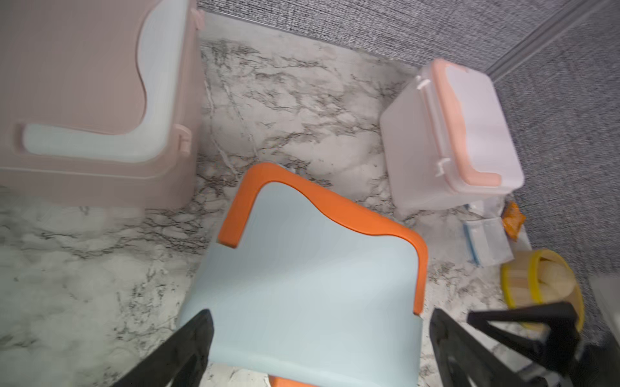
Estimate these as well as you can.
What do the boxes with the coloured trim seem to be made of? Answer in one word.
Plastic
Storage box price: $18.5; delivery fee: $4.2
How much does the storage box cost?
It costs $18.5.
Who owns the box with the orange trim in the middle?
The photo can't tell me that.
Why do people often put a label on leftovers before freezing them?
It helps them remember what the food is and when it was frozen.
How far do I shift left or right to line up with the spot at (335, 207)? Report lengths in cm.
1.9 right
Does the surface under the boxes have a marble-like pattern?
Yes, with grey veins.
